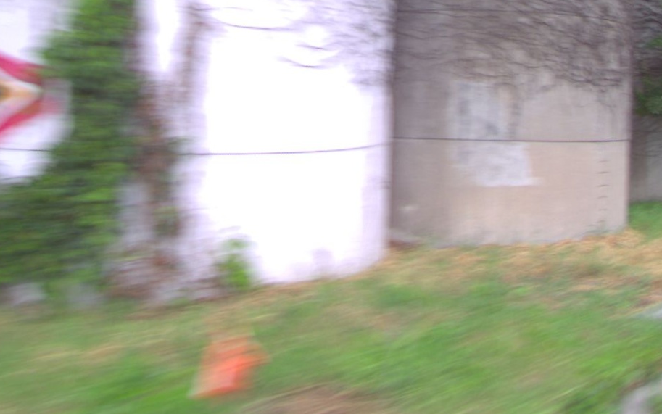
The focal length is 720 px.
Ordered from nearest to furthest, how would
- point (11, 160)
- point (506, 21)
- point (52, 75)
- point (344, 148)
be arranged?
point (52, 75)
point (11, 160)
point (344, 148)
point (506, 21)

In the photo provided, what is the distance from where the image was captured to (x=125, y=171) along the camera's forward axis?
19.0ft

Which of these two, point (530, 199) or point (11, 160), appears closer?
point (11, 160)

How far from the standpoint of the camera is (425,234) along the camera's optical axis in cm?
895

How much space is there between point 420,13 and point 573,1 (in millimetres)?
1881

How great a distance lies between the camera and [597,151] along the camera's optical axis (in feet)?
30.8

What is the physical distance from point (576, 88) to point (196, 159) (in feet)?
17.2

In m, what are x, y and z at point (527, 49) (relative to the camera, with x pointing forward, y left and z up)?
(8.75, -2.36, 1.83)

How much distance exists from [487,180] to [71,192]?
515cm

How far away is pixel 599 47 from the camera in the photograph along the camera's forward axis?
9.17 metres

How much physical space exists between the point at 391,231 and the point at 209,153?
3.62 meters

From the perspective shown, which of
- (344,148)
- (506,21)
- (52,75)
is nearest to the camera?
(52,75)

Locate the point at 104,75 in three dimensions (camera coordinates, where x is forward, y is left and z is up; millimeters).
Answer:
(5327, 1736, 960)

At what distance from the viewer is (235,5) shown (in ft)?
19.3

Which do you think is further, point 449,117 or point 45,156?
point 449,117

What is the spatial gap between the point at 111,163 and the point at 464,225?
4.82 m

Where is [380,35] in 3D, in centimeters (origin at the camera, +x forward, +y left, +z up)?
(724, -50, 167)

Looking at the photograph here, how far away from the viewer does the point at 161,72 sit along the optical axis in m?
5.77

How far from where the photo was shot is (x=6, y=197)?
5649 millimetres

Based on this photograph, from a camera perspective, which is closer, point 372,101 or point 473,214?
point 372,101

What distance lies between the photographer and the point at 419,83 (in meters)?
8.77

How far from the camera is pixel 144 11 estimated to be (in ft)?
18.0

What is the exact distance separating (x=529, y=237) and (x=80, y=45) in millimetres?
5891
